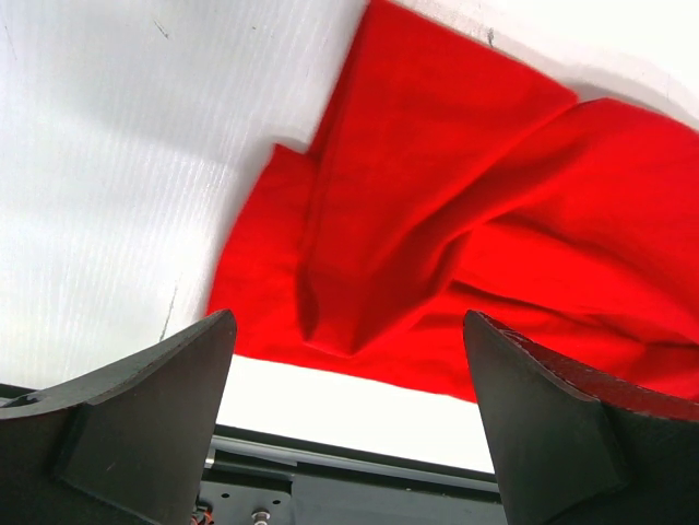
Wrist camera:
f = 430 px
(1) Determine whether the gripper is lined up with the red cloth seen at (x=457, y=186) to a tolerance of 0.8 in. Write 1 for yes and 0 for no.
Solution: 0
(2) Would moving the gripper 2 in in its pointing direction leave it still before the red cloth? Write 1 for yes and 0 for no.
Solution: 1
